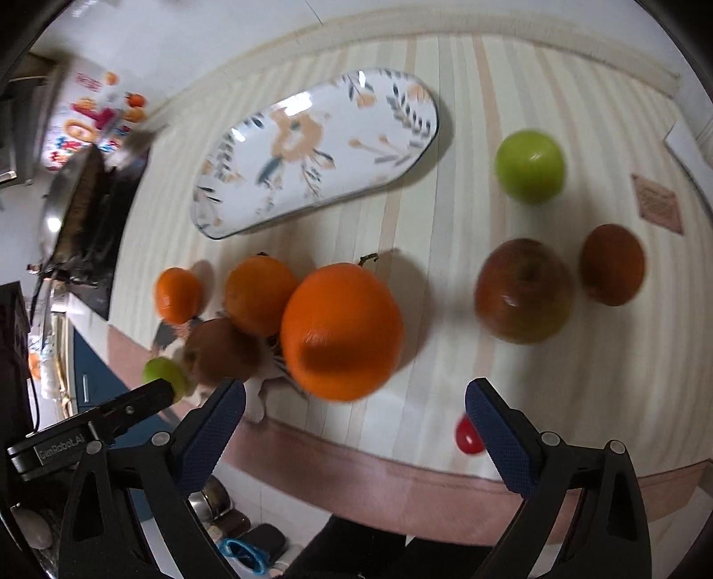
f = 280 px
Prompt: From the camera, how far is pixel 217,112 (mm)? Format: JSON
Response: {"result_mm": 335}

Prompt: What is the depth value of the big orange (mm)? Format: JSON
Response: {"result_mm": 140}

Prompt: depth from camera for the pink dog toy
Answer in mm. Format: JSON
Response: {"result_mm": null}

